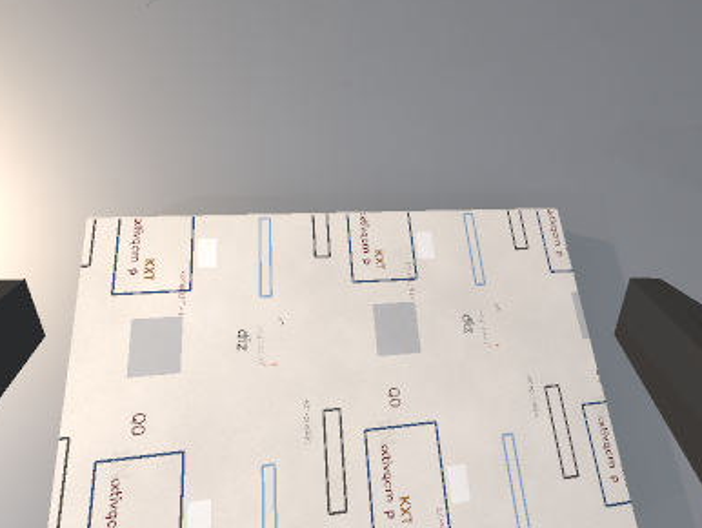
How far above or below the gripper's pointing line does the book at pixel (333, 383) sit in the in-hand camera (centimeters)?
Down 8.3 centimeters.
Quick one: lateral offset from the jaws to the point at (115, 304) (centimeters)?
Left 8.0 centimeters.
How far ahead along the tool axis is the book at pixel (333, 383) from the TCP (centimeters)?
About 6.2 centimeters.
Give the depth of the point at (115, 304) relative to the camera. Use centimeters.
About 16.8 centimeters.
